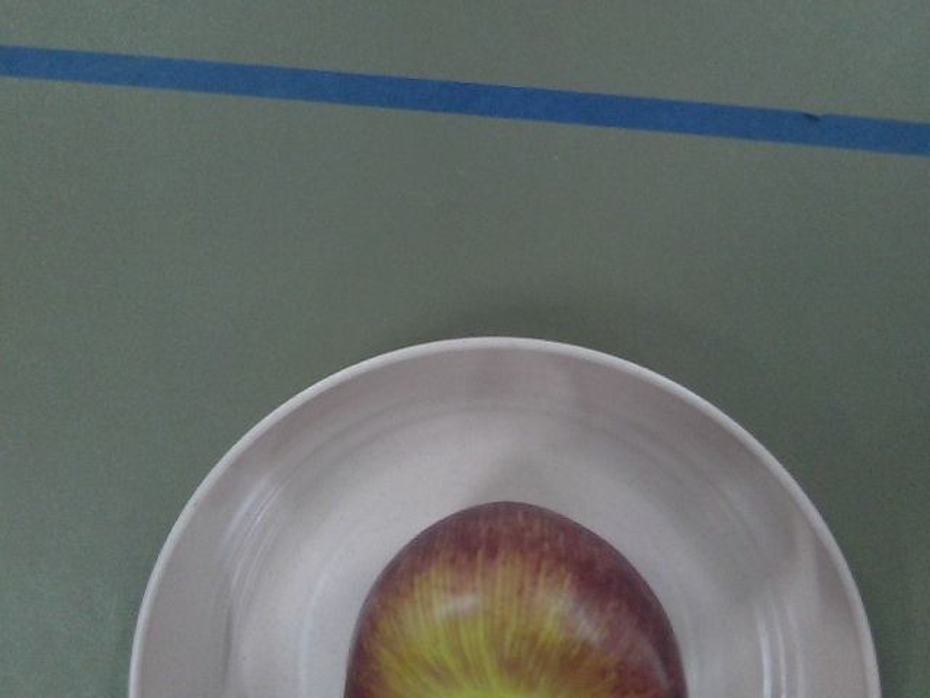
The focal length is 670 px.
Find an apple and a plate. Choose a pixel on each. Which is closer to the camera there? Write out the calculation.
Apple: at (509, 602), depth ≈ 13.4 cm
Plate: at (425, 432), depth ≈ 20.1 cm
Depths: 13.4 < 20.1
Answer: apple
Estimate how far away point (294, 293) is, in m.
0.21
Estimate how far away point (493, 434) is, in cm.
20.1
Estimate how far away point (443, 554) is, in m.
0.14
